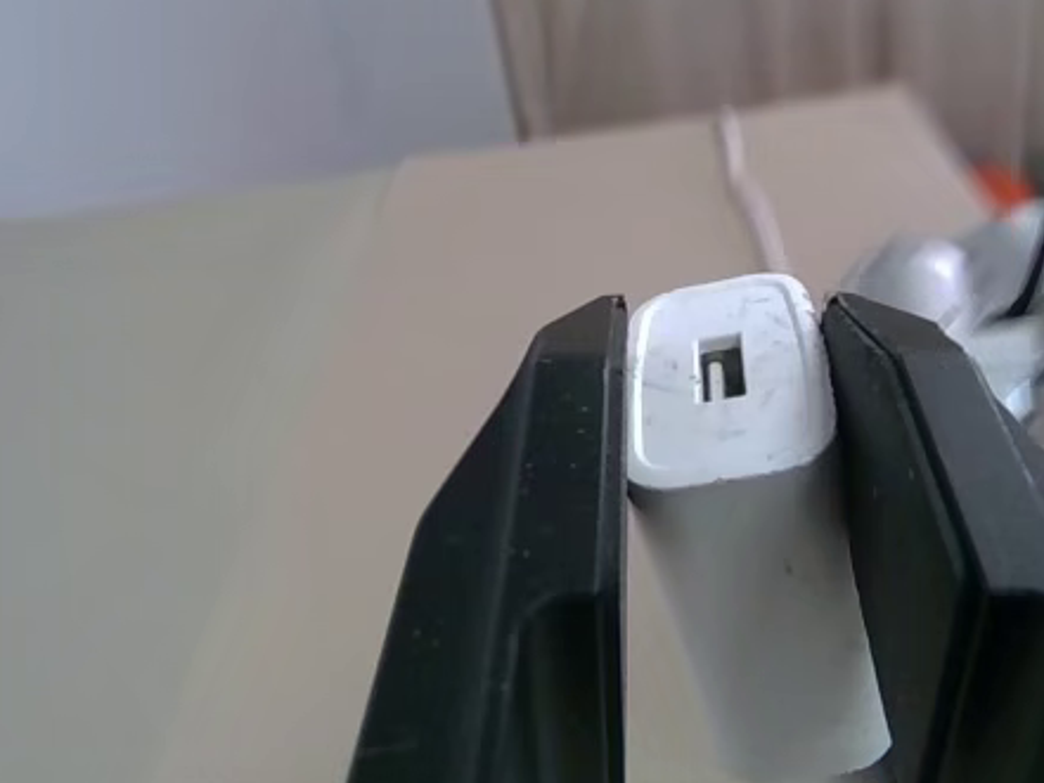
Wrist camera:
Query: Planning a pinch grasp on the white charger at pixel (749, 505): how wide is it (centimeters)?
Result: Close to 1.8 centimeters.
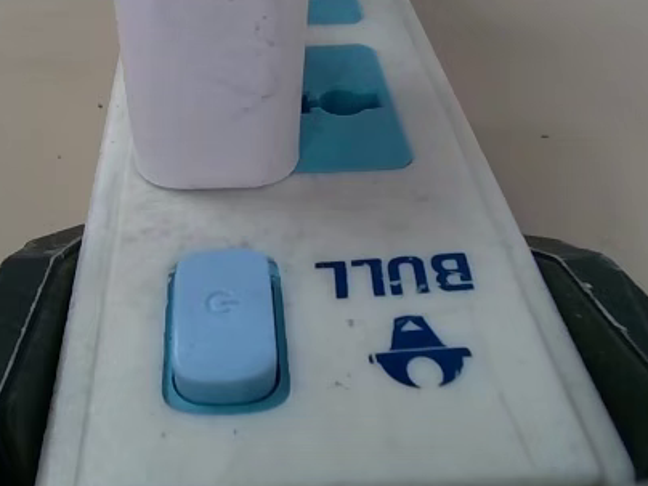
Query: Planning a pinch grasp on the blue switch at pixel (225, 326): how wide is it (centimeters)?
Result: Close to 1.1 centimeters.
